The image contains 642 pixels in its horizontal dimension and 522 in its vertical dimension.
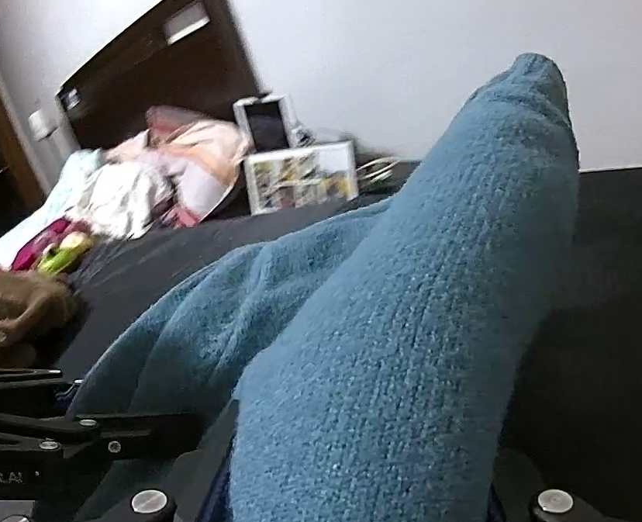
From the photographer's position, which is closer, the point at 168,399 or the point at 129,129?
the point at 168,399

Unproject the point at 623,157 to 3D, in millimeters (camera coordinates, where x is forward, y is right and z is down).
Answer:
(744, 559, -200)

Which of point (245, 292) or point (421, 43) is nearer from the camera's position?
point (245, 292)

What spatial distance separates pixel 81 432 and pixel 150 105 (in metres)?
1.79

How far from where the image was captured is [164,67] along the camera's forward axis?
1.49 meters

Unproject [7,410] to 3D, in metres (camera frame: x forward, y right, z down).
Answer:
(0.171, -0.142, 0.064)

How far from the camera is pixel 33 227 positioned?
162.4 cm

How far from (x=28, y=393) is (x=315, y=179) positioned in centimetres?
79.3

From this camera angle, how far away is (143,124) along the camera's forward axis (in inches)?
70.90

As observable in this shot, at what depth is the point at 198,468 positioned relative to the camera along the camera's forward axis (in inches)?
3.34

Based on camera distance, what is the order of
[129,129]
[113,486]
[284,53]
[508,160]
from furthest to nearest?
[129,129]
[284,53]
[113,486]
[508,160]

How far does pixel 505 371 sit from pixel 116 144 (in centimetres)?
234.3

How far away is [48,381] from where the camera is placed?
0.632 feet

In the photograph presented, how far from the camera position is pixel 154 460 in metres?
0.15

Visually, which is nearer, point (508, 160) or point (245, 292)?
point (508, 160)

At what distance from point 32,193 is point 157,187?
9.994 ft

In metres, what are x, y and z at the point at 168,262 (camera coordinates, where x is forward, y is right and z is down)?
(0.533, -0.177, 0.001)

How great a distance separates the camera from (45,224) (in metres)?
1.56

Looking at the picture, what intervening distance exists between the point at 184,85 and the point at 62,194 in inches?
26.32

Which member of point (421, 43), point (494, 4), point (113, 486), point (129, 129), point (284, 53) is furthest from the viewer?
point (129, 129)

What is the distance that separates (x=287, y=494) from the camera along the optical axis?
75mm

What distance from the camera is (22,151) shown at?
11.829 feet

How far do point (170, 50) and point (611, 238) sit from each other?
1.50m
